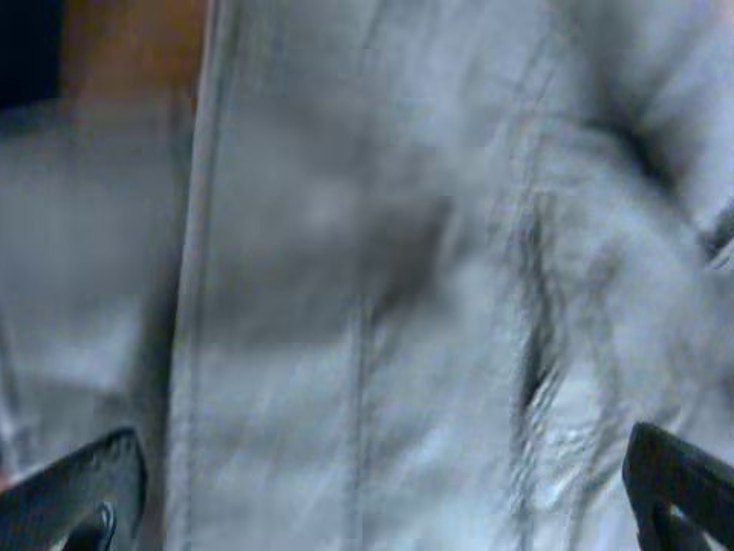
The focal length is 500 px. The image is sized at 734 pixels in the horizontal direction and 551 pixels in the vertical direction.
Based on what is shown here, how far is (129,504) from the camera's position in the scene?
0.09 m

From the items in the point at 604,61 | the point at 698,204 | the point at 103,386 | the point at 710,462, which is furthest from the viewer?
the point at 698,204

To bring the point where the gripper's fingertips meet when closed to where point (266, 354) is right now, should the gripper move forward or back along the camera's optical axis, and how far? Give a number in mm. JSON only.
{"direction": "forward", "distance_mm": 36}

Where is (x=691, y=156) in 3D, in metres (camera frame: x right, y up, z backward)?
(0.147, 0.054, -0.217)

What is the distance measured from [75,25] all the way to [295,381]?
97 mm

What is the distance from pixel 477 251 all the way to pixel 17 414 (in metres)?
0.13

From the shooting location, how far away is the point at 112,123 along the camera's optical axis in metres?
0.11

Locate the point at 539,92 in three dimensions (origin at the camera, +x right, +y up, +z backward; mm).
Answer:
(63, 66, -177)

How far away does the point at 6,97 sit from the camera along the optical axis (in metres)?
0.10

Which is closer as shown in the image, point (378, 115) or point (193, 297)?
point (193, 297)

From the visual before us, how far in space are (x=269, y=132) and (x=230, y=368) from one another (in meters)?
0.06

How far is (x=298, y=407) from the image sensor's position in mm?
135

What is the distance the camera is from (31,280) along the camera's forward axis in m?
0.10

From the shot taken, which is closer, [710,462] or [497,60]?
[710,462]

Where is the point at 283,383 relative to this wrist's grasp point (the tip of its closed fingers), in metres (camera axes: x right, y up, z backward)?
(-0.025, 0.005, -0.038)

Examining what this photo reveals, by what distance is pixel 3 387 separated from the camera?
0.10 metres

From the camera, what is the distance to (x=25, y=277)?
0.10 metres

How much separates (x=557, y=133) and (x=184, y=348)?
15.0 cm

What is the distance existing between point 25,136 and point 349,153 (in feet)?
0.25

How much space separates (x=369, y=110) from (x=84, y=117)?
0.07m

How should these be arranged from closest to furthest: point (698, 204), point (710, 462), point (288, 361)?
1. point (710, 462)
2. point (288, 361)
3. point (698, 204)

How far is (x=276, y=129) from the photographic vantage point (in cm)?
13.2

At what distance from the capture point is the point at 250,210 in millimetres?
129

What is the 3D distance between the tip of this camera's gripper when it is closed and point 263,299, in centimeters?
5.4

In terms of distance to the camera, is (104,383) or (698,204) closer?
(104,383)

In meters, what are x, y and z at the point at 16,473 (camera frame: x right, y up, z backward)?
(-0.071, -0.040, -0.102)

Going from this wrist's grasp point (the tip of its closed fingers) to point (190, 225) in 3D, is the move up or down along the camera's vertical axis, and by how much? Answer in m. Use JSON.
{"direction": "up", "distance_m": 0.046}
